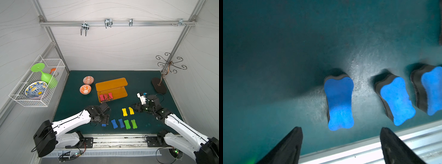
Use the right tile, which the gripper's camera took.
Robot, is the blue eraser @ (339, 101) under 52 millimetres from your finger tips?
yep
